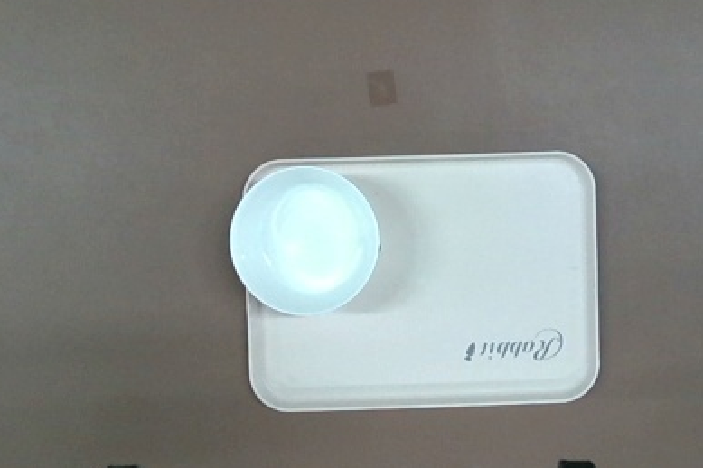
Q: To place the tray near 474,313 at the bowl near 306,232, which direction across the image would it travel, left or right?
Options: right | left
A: left
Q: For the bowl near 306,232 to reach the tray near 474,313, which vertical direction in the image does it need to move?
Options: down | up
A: down
